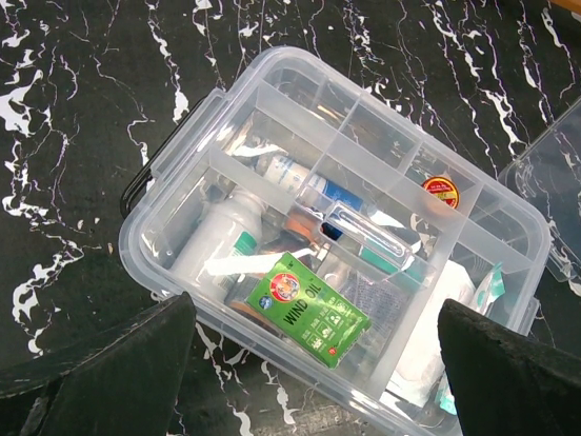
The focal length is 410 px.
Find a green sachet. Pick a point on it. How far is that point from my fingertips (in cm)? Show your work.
Where the fingertips would meet: at (313, 308), depth ≈ 14.9 cm
Green sachet: at (307, 312), depth ≈ 20.8 cm
Forward = object depth - fingertip depth = 20.8 - 14.9 = 5.9 cm
Right of the fingertips ≈ -0.4 cm
Down from the fingertips ≈ 1.0 cm
Total distance = √(forward² + right² + down²) = √(5.9² + (-0.4)² + 1.0²) = 6.0 cm
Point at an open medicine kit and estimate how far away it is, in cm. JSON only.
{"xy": [411, 129], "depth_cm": 24.6}
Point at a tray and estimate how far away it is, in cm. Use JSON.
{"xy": [358, 111], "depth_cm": 24.7}
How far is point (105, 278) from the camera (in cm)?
30.6
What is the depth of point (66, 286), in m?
0.30
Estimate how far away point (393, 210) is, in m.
0.25
